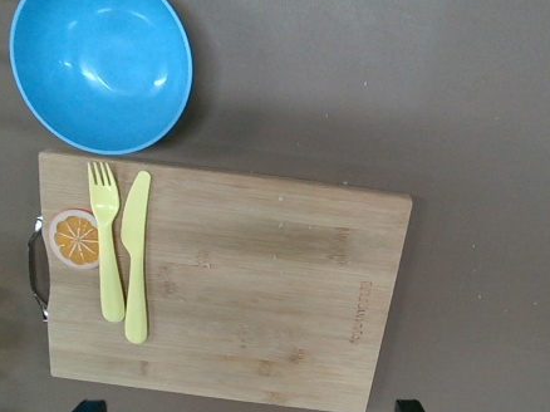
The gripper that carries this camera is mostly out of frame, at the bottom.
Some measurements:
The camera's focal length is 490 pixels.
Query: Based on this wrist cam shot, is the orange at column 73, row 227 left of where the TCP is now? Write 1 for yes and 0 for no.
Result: 1
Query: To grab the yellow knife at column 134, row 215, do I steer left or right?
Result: left
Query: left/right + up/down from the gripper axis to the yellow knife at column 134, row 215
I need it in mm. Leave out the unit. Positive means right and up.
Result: -123, 48
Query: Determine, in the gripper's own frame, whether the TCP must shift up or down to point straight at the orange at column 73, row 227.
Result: up
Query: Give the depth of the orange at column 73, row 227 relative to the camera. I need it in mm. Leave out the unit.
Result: 441
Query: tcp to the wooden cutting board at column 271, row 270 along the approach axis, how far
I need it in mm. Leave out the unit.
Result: 289
